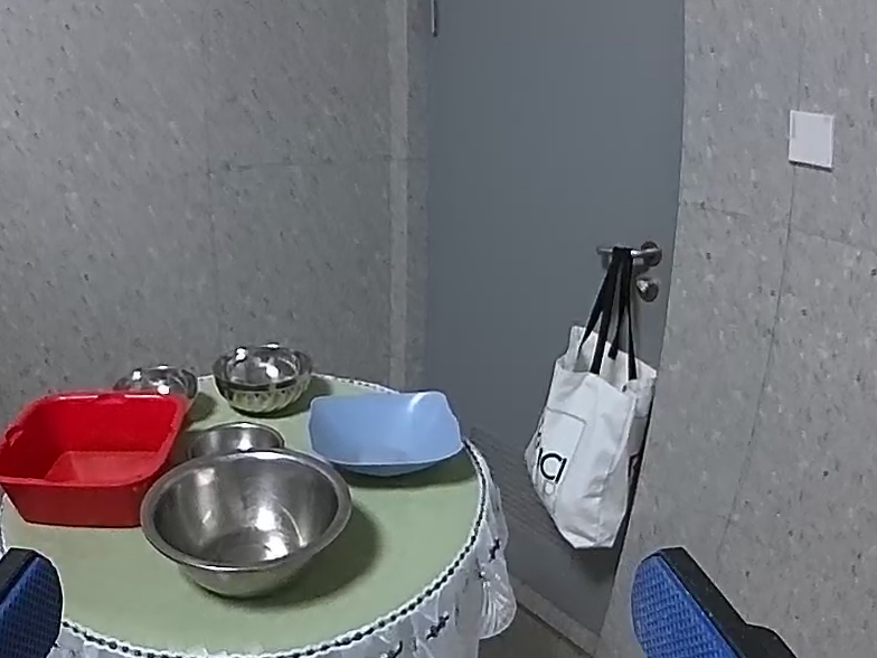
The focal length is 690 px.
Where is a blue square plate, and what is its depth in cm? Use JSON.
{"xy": [380, 431], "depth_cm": 88.6}
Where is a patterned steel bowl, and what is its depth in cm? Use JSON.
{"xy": [261, 376], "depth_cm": 100.5}
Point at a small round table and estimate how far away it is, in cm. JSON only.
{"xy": [133, 610], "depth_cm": 60.4}
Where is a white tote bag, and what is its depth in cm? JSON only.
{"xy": [590, 445], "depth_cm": 137.1}
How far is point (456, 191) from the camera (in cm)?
180.5
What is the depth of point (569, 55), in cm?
134.1
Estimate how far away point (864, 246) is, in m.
0.862
